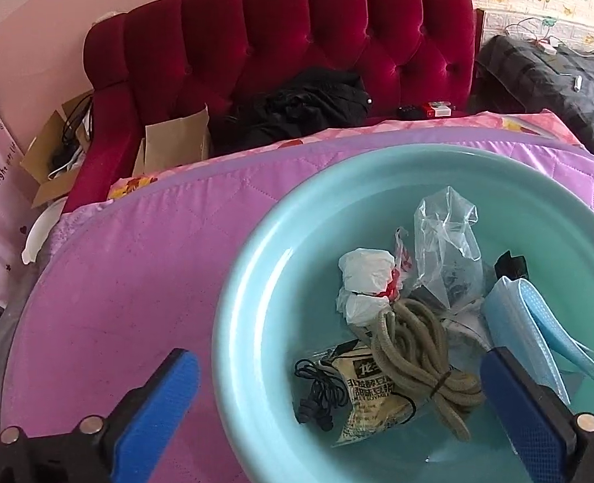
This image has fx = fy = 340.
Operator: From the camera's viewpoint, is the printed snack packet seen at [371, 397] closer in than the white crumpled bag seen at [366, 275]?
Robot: yep
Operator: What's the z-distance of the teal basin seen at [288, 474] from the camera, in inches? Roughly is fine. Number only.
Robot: 5
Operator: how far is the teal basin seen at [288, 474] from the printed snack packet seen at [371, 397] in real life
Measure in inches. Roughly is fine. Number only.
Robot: 3
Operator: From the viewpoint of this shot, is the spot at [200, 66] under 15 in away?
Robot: nope
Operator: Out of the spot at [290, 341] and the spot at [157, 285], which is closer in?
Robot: spot at [290, 341]
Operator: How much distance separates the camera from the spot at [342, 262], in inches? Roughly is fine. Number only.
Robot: 10
